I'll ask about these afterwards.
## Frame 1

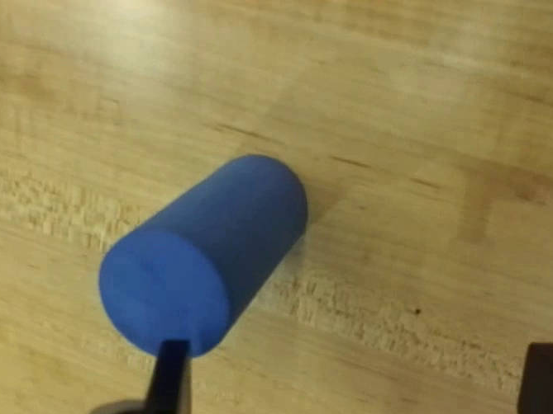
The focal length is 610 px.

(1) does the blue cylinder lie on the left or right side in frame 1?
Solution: left
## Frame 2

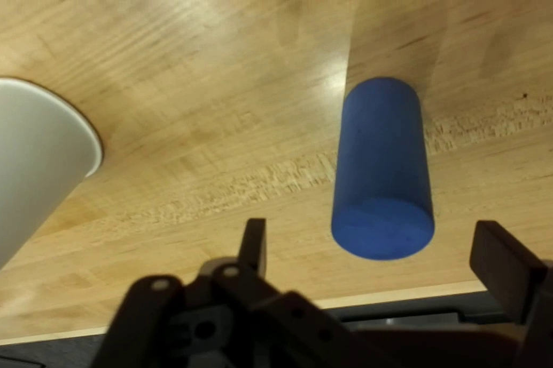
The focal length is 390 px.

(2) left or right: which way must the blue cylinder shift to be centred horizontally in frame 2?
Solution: left
